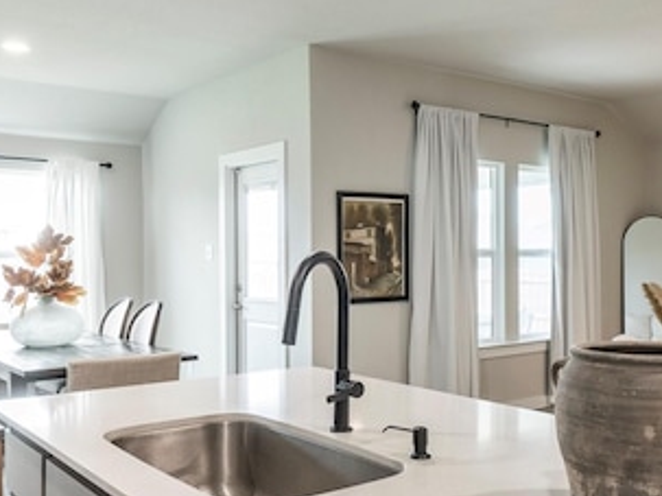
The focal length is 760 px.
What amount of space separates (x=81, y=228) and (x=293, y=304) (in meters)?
5.75

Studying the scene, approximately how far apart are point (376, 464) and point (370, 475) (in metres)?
0.04

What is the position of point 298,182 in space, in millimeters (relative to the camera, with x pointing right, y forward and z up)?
(-195, 4952, 422)

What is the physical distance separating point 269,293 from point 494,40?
7.65ft

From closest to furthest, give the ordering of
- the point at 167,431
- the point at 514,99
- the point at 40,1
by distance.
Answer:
the point at 167,431
the point at 40,1
the point at 514,99

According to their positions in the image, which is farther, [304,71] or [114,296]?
[114,296]

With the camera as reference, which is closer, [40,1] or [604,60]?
[40,1]

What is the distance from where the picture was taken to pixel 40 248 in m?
4.85

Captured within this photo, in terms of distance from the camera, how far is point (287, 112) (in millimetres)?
5091

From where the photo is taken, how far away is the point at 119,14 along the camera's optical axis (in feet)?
14.5

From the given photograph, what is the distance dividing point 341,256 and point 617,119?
332cm

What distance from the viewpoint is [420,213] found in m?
5.23

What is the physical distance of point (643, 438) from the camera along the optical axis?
100 cm

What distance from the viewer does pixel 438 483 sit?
4.58 feet

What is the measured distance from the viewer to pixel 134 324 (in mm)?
5399

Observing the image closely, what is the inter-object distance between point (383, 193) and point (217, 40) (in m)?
1.43

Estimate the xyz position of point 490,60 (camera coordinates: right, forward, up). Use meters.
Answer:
(1.12, 5.18, 1.31)

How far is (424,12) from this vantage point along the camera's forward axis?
416cm

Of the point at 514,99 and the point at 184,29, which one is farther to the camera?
the point at 514,99

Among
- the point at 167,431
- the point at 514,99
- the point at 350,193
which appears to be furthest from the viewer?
the point at 514,99

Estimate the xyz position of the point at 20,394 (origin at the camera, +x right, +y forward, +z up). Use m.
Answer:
(-1.82, 4.78, -0.88)

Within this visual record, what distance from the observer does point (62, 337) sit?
15.7 feet

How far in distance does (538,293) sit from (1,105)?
4631mm
